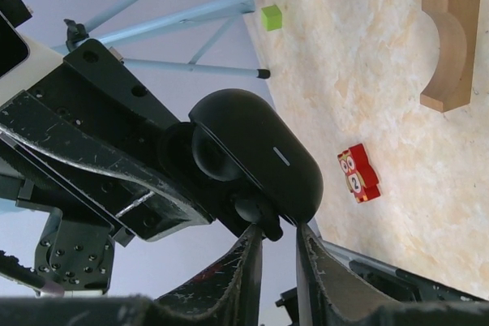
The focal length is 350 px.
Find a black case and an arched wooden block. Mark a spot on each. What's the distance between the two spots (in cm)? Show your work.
Black case: pixel (269, 154), depth ~ 13.4 cm
Arched wooden block: pixel (449, 49), depth ~ 24.3 cm
Offset in the image plane ~ 14.5 cm
Depth offset = 24.3 - 13.4 = 10.9 cm
Distance = sqrt(offset in the image plane**2 + depth offset**2) = sqrt(14.5**2 + 10.9**2) = 18.1 cm
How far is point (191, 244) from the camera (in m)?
0.742
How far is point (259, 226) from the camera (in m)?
0.143
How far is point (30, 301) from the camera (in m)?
0.034
